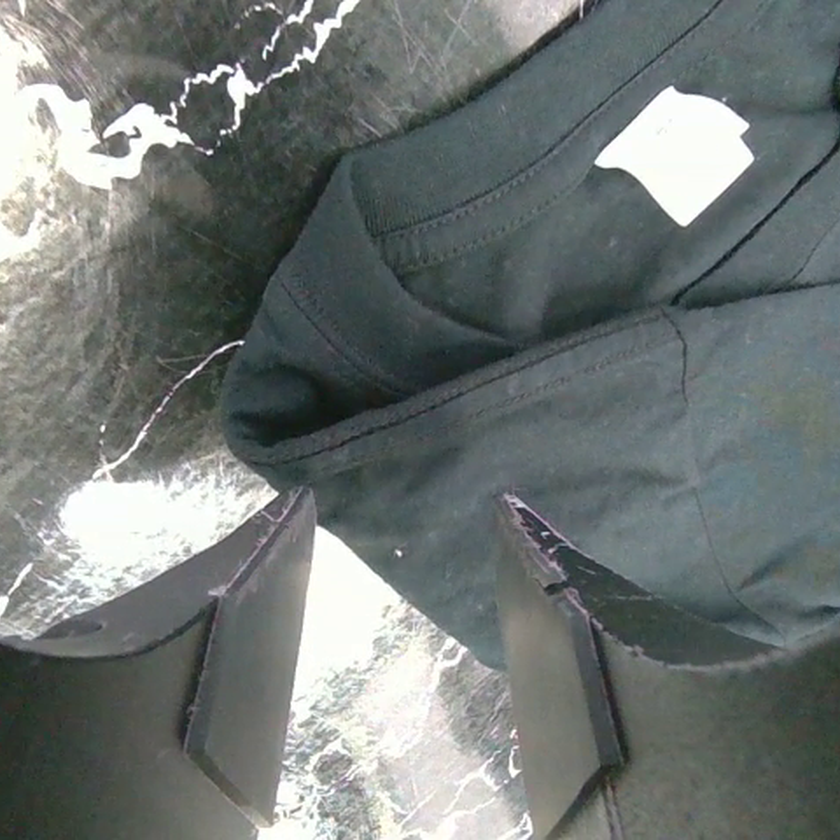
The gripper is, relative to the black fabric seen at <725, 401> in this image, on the left.
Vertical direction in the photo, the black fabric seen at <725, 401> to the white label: up.
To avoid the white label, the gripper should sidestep left.
